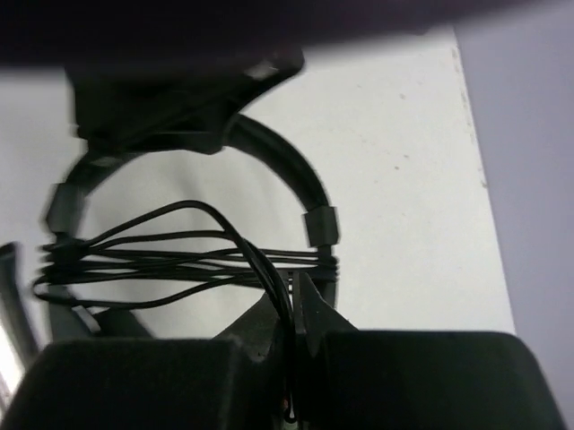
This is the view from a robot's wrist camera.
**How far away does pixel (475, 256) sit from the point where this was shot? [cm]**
62.3 centimeters, roughly.

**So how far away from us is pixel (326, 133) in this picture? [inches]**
Approximately 18.1 inches.

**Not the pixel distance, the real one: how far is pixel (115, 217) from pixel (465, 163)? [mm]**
Straight line: 551 millimeters.

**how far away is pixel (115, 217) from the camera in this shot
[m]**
Around 0.339 meters.

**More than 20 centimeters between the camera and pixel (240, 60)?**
nope

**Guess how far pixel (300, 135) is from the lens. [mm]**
About 442 millimeters.

